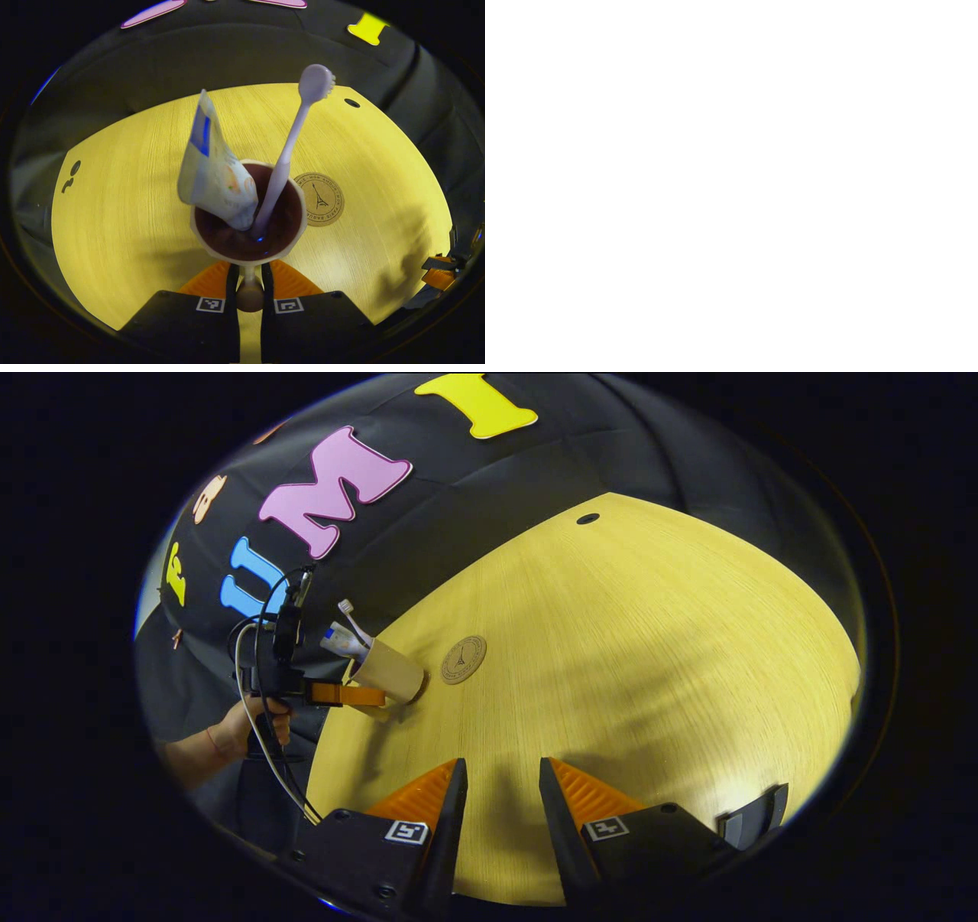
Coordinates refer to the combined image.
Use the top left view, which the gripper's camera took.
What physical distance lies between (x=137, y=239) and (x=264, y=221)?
0.203m

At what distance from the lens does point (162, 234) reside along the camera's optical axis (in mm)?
200

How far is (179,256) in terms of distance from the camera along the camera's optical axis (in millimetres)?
186

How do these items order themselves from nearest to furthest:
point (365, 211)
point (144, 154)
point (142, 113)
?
point (365, 211), point (144, 154), point (142, 113)

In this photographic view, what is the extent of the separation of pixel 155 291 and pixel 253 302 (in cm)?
17.5

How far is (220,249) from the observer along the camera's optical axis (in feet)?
0.316

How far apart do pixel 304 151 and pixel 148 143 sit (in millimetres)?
301

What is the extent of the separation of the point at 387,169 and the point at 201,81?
0.488m

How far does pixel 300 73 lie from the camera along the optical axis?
339 millimetres

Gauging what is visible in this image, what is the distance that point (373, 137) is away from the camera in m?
0.287

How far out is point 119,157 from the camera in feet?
0.900

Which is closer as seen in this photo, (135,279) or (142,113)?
(135,279)

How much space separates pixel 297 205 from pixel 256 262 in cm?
5.1

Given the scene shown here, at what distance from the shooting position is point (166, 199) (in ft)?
0.745

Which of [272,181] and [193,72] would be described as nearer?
[272,181]

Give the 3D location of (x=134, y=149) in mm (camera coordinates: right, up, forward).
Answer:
(-229, 81, 282)

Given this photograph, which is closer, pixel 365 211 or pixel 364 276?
pixel 364 276

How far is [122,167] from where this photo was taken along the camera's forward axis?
26.1 cm

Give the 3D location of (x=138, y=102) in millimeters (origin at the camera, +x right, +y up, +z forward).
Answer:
(-274, 234, 309)

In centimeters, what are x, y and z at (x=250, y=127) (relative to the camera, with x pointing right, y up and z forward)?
(1.4, 11.6, 29.3)

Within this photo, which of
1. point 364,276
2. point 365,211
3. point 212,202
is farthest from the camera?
point 365,211

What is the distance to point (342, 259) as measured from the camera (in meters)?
0.172

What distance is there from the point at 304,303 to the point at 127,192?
300mm
